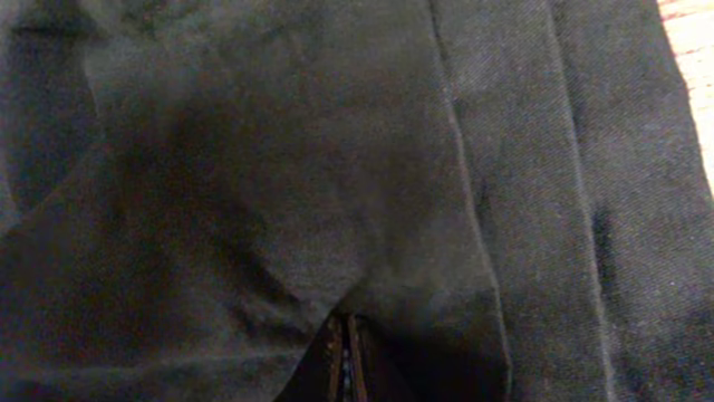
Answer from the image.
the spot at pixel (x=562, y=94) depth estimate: 7.4 cm
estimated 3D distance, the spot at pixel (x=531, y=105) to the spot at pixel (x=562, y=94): 0.6 cm
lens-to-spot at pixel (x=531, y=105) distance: 7.6 cm
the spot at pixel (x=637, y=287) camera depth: 7.2 cm
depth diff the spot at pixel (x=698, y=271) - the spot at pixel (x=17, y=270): -4.5 cm
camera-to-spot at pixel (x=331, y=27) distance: 8.8 cm
